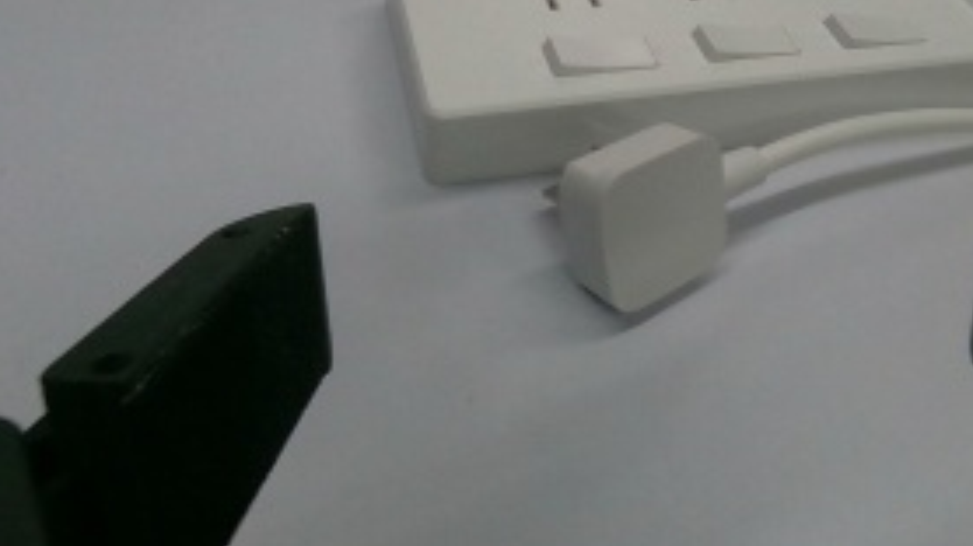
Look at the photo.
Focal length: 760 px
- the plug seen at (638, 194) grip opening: 3.9 cm
